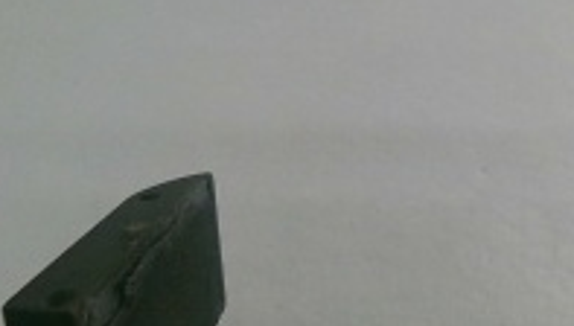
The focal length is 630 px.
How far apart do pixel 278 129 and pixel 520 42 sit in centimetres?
9.1

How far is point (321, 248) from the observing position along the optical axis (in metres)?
0.178

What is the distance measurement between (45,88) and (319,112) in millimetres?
91

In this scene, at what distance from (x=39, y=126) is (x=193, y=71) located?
50 mm

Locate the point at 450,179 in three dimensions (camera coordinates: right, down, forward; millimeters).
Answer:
(49, 5, 186)

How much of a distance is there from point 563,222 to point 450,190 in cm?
3.5

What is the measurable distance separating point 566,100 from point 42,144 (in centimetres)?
16.7

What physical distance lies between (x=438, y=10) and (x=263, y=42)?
0.212 ft

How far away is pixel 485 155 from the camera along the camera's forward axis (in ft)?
0.622

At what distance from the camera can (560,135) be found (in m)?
0.190

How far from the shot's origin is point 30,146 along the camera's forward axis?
212mm

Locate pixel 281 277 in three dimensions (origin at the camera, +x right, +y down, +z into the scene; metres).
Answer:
(-0.001, 0.031, 0.174)

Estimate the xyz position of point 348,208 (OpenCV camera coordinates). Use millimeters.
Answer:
(18, 13, 184)

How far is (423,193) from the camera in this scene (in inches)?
7.25

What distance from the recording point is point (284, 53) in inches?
8.82

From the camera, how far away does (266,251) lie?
17.9 cm

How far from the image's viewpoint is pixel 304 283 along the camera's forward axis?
17.2 centimetres

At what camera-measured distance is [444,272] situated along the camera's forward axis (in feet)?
0.553
